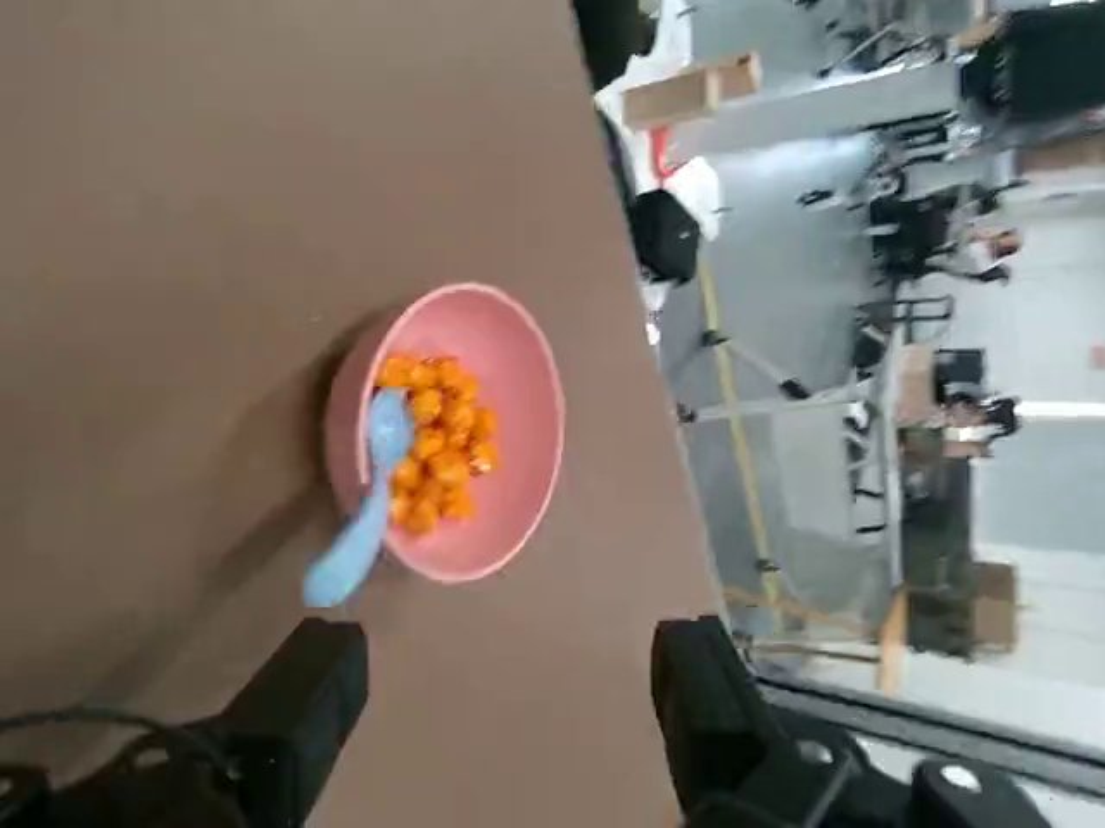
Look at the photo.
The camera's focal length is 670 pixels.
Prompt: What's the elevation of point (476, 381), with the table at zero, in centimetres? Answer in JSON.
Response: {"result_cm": 2.4}

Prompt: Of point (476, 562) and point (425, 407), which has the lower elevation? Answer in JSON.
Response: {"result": "point (425, 407)"}

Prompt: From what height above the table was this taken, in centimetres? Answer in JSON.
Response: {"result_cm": 25.2}

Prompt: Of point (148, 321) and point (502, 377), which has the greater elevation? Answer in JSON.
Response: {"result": "point (502, 377)"}

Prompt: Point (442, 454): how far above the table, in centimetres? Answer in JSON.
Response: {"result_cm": 2.4}

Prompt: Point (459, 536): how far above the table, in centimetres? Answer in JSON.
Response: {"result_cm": 3.2}

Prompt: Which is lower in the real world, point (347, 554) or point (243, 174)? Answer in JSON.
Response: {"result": "point (243, 174)"}

